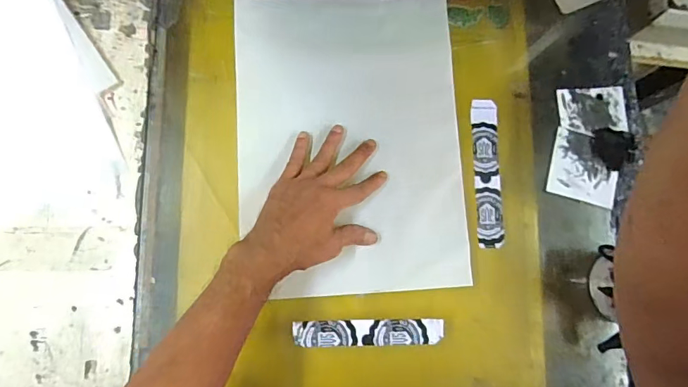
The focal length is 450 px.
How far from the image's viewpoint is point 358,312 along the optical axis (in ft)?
1.74

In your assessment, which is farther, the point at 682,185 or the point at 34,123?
the point at 34,123

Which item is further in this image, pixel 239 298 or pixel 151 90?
pixel 151 90

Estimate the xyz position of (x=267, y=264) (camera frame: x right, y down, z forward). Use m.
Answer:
(-0.068, 0.064, 0.401)

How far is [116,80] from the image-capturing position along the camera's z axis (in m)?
0.48

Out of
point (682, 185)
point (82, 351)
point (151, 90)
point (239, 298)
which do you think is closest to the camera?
point (682, 185)

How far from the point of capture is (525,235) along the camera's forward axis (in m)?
0.55

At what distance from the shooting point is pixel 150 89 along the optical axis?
492 mm

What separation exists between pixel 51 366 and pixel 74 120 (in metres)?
0.25

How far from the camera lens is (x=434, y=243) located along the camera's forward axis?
1.623 feet

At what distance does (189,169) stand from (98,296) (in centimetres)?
16.4

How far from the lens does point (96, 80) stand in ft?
1.57

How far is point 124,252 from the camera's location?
46.6cm

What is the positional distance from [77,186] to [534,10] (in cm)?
59.8

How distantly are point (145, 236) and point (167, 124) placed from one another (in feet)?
0.41

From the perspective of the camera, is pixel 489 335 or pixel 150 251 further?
pixel 489 335

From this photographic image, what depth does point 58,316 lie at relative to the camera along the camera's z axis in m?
0.45

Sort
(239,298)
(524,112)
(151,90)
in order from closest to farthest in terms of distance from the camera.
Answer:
(239,298)
(151,90)
(524,112)

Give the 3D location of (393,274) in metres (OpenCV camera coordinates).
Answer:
(0.054, 0.088, 0.487)

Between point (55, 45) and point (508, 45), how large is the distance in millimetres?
539

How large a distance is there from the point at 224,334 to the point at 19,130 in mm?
326

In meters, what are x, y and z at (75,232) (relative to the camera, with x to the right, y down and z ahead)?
(-0.281, 0.041, 0.463)

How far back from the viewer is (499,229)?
1.650 ft
